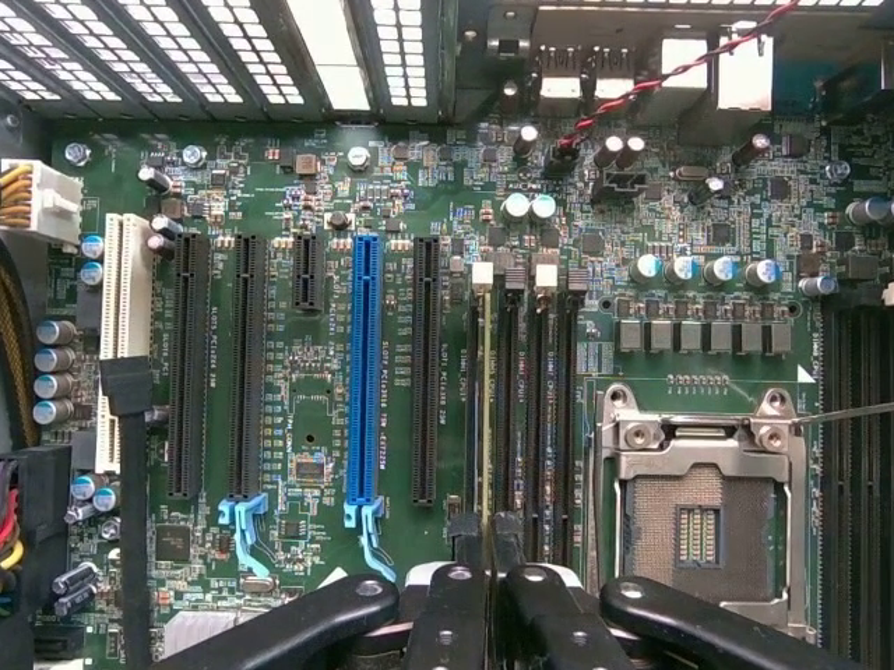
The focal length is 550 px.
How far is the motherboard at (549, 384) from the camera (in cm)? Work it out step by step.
Actual span ≈ 26.5 cm
Opposite edges: (71, 389), (821, 382)
Apparent span = √((821 − 71)² + (389 − 382)²) = 750 px
Depth = focal length × actual span / apparent span = 550 × 26.5 / 750 = 19.4 cm
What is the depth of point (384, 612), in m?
0.095
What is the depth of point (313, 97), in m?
0.178
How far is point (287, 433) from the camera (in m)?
0.193
